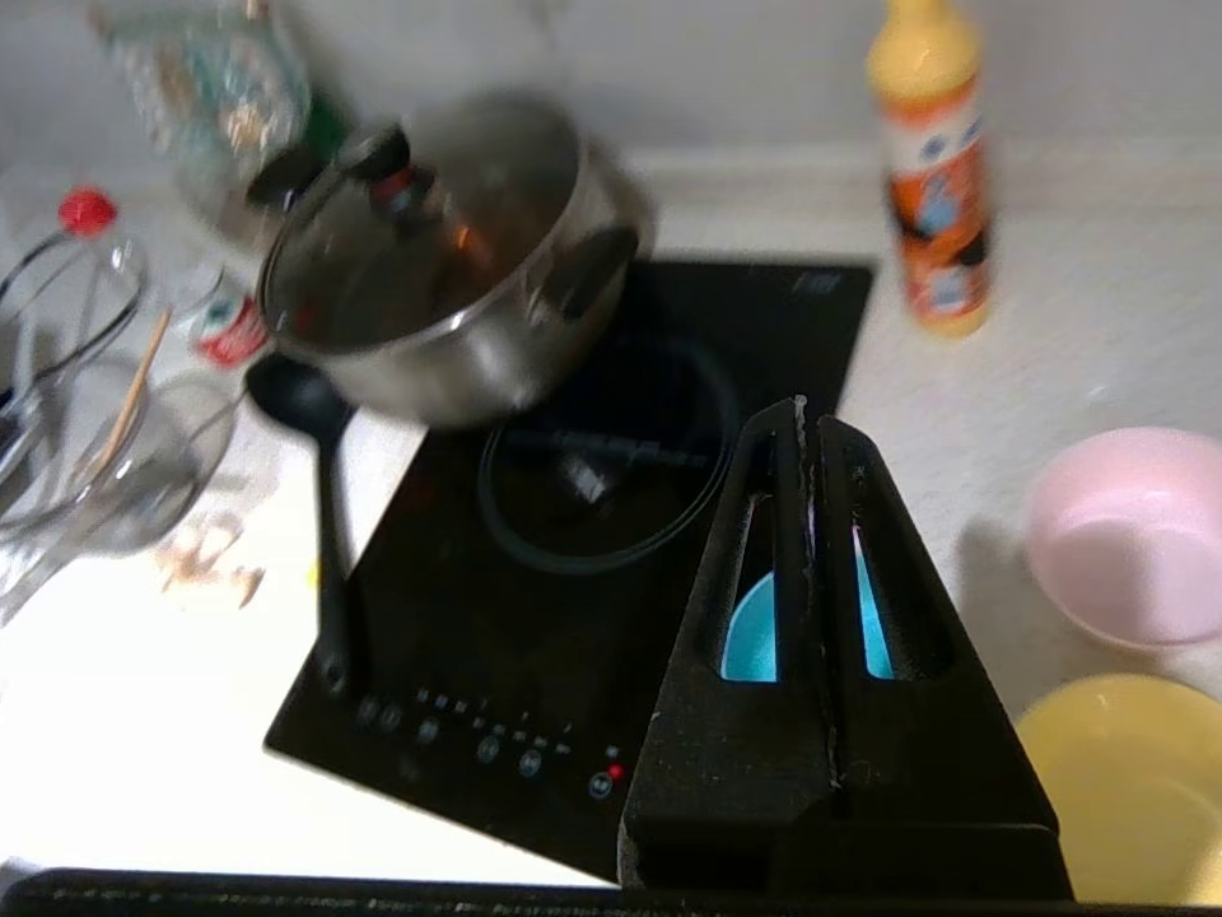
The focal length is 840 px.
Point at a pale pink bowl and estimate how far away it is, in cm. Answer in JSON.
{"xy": [1160, 530], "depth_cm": 42.2}
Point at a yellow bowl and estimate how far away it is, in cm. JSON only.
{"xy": [1166, 781], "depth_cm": 38.0}
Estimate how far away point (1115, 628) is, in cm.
40.0
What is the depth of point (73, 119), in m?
0.885
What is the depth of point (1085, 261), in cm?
52.0
